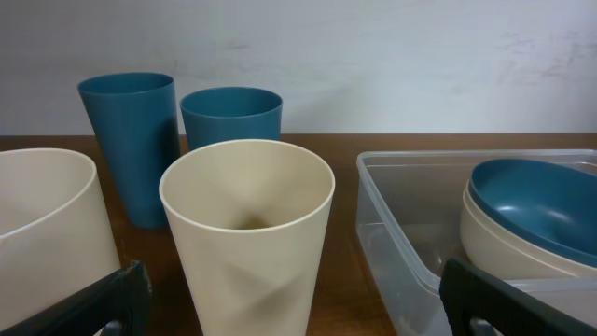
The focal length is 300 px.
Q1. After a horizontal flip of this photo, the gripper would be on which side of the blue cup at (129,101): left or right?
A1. Left

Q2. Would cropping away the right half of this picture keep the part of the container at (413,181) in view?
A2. No

